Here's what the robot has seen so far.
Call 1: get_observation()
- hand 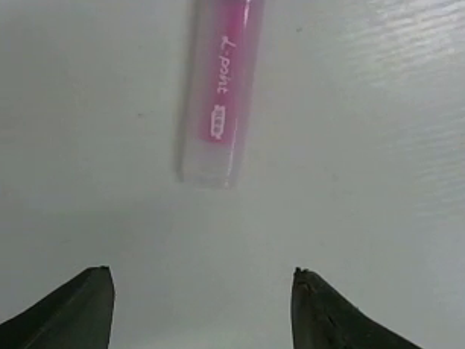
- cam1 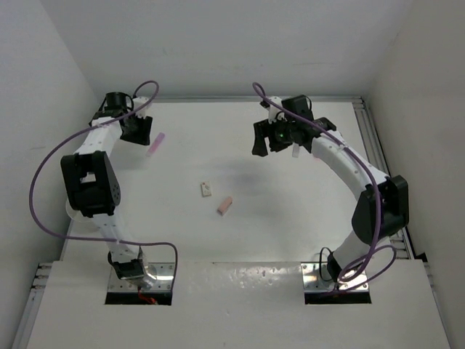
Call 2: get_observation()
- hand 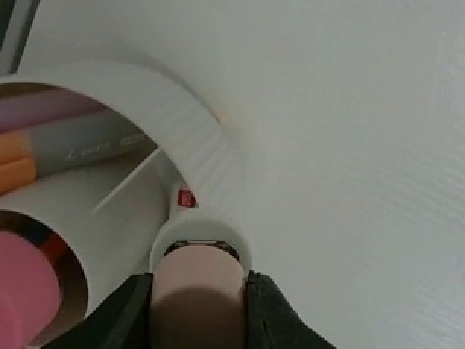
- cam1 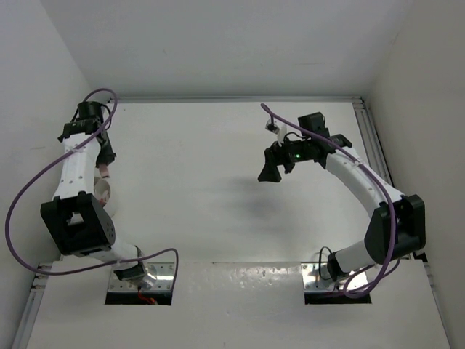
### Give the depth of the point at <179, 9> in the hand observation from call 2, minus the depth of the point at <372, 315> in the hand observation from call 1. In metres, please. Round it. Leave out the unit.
0.04

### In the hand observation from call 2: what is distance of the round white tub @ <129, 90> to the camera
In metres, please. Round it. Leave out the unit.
0.25

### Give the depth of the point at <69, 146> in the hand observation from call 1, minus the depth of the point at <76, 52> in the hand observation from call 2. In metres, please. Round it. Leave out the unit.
-0.07

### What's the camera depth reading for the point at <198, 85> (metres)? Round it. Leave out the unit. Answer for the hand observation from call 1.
0.24

